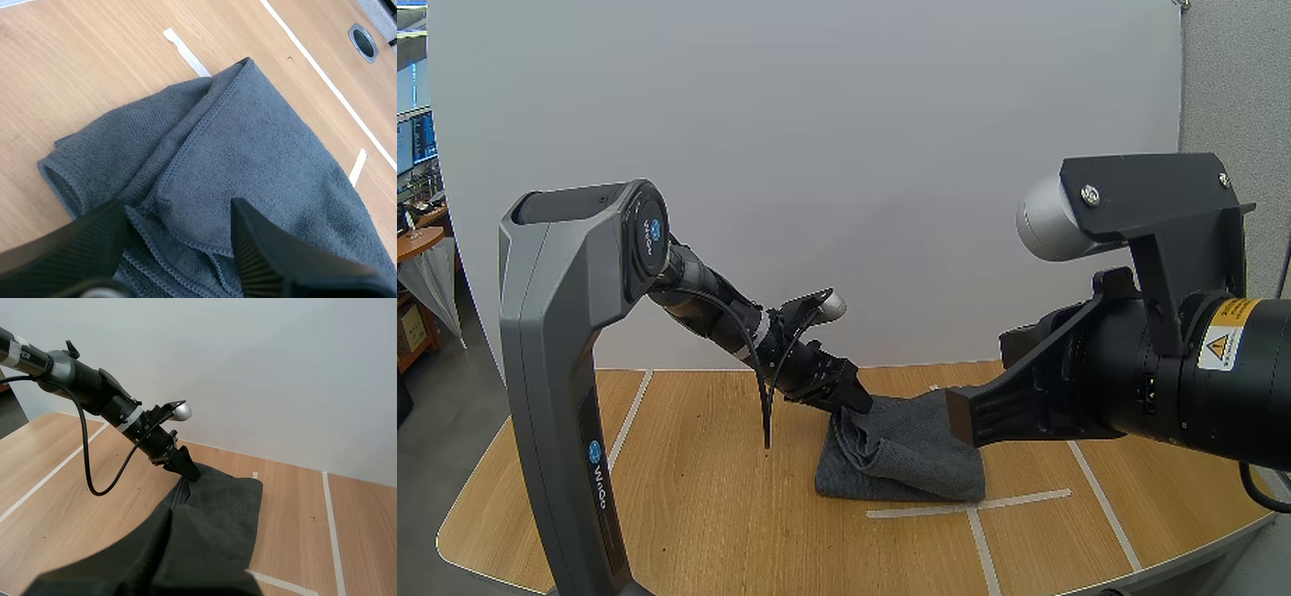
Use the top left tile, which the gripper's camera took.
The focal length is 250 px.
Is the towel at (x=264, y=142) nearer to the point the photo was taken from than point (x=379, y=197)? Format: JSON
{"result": true}
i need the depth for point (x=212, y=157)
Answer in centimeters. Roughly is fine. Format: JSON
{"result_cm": 16}
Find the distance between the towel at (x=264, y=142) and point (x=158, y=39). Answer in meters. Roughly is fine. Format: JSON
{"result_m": 0.12}
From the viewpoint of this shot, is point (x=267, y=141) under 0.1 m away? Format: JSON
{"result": false}
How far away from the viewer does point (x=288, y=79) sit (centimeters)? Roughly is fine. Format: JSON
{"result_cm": 28}
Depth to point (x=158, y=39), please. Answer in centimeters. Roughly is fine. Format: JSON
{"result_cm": 21}
